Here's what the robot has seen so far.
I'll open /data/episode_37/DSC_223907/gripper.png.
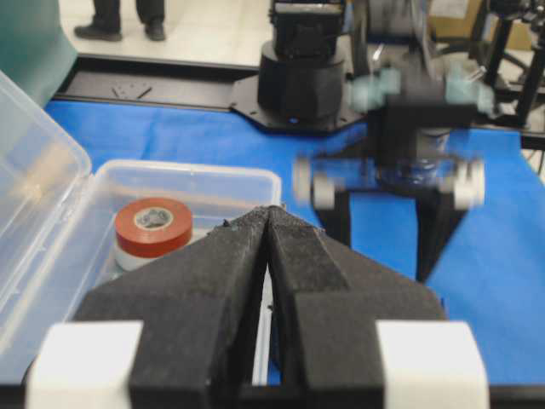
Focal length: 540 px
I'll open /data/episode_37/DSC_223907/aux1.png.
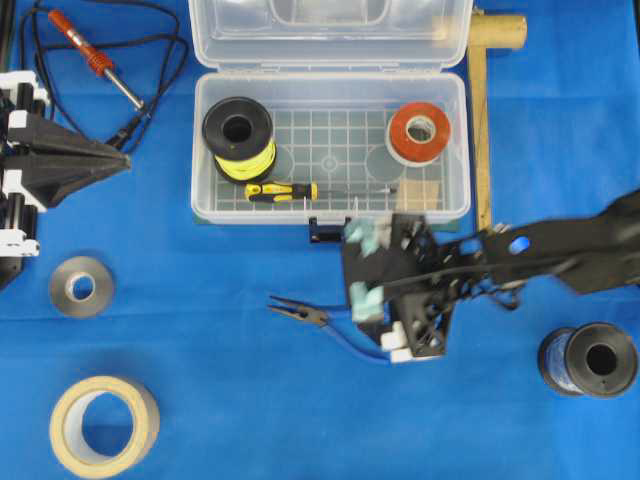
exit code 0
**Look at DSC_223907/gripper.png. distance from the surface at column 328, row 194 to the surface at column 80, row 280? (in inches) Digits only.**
7.9

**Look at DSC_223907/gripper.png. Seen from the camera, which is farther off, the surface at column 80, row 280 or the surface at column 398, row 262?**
surface at column 398, row 262

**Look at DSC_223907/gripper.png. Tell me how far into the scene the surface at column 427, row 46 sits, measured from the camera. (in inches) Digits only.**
14.2

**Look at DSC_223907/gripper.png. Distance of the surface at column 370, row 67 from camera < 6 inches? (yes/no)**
no

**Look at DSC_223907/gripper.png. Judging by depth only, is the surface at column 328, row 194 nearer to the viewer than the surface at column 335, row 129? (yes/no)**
yes

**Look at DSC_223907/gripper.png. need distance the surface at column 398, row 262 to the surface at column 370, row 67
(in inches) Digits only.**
7.4

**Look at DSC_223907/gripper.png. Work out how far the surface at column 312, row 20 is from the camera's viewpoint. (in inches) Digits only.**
23.6

